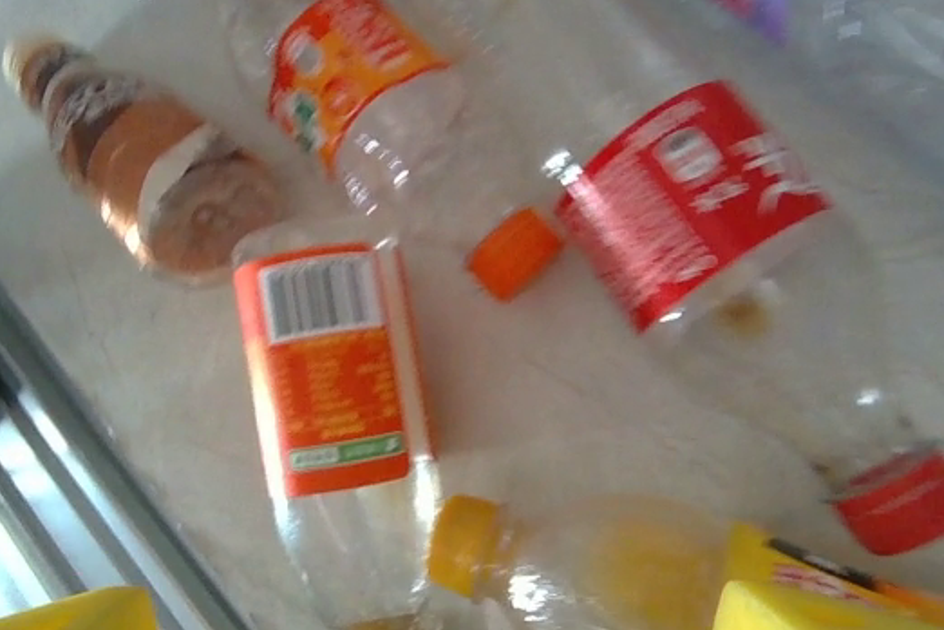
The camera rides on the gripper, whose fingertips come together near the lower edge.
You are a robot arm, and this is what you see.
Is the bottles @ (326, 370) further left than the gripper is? Yep.
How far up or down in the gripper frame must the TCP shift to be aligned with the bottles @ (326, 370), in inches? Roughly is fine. Move 1 inch down.
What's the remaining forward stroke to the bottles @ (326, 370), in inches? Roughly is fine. It's 5 inches.
